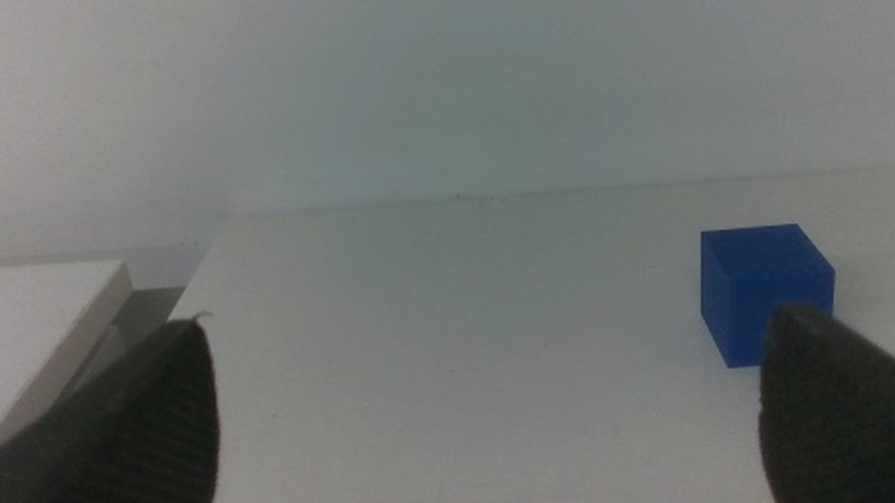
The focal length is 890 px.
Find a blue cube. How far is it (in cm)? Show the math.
Pixel: (765, 266)
Opposite edges: (702, 300), (833, 289)
Size in pixels = √((833 − 702)² + (300 − 289)²) = 131 px
Actual size ≈ 6.5 cm
Distance = focal length × actual size ÷ size in pixels = 890 × 6.5 ÷ 131 = 44.2 cm
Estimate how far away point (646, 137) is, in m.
0.646
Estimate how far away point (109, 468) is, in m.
0.087
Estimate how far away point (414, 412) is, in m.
0.440
